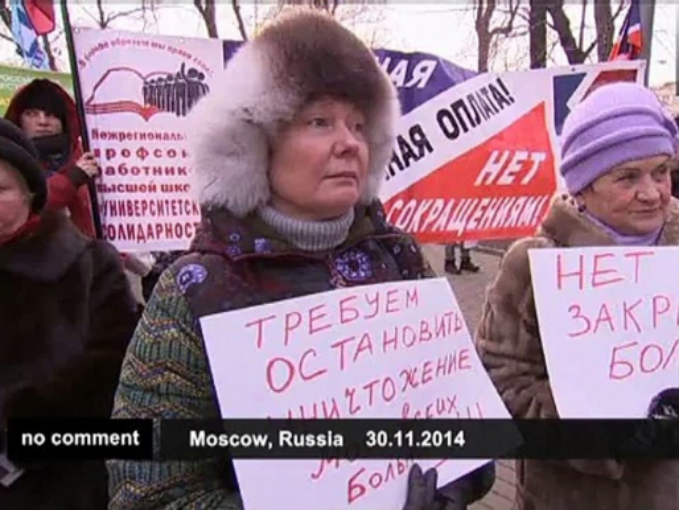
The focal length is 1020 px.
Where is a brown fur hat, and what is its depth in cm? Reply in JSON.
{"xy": [278, 99], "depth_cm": 170.1}
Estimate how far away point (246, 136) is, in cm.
171.3
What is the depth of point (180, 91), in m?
2.116
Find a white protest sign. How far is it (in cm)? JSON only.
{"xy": [663, 330], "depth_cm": 192.4}
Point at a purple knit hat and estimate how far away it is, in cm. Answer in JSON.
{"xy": [614, 132], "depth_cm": 195.0}
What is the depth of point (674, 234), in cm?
198.1
